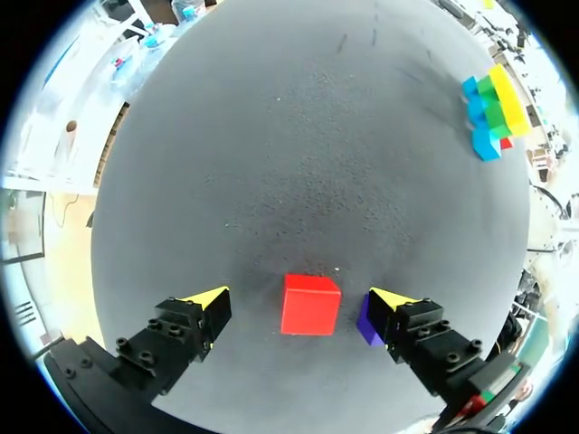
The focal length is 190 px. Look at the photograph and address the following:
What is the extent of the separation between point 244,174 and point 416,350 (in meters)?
0.133

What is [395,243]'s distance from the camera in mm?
131

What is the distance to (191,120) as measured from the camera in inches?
4.54

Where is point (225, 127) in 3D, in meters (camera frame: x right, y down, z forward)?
(-0.052, -0.067, 0.118)

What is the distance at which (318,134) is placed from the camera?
12.4 cm

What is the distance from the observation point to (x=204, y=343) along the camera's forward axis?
6.5cm

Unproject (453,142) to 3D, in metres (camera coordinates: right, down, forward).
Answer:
(0.162, -0.082, 0.136)

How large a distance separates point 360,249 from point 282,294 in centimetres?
6.3

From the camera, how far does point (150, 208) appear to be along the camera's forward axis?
0.114m

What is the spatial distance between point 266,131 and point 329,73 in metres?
0.079

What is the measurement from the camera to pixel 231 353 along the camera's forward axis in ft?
0.396

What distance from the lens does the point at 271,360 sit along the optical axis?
0.124 metres

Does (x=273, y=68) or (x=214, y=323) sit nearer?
(x=214, y=323)

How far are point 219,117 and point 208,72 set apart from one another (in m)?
0.056

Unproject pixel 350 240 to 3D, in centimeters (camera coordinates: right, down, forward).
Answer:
(3.6, 1.4, 12.7)

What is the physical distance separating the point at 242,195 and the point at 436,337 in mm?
130

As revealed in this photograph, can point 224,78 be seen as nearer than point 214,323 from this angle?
No

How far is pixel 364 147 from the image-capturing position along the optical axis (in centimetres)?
12.7

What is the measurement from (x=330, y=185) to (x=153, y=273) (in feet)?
0.497

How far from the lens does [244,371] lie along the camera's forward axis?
0.122 metres

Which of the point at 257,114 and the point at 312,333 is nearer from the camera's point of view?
the point at 312,333
